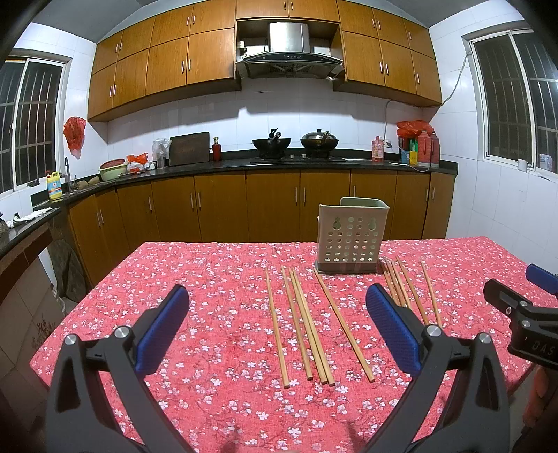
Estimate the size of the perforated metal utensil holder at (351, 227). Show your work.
True span ~ 15.2 cm
Edges: (350, 273), (354, 197)
Span in the image = sqrt((354 - 350)**2 + (273 - 197)**2) = 76 px
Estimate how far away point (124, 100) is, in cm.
129.3
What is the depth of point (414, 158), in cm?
170.4
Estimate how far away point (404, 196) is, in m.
1.51
